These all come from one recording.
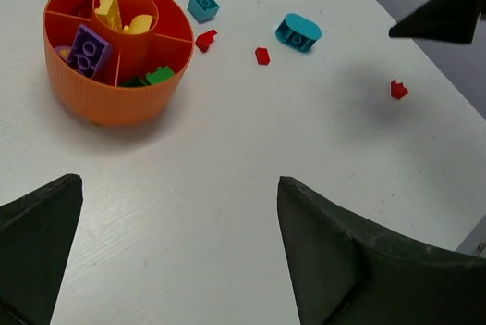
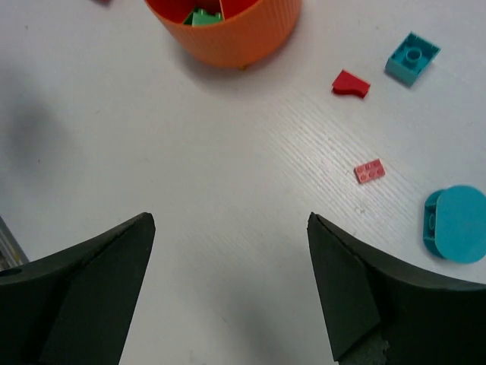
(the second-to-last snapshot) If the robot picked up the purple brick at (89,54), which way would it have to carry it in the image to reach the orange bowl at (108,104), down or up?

down

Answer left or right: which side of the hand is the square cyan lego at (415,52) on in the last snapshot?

right

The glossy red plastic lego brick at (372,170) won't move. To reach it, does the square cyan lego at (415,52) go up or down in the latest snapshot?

down

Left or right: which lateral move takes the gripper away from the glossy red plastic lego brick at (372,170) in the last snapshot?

left

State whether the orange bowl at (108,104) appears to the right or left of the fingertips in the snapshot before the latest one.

left

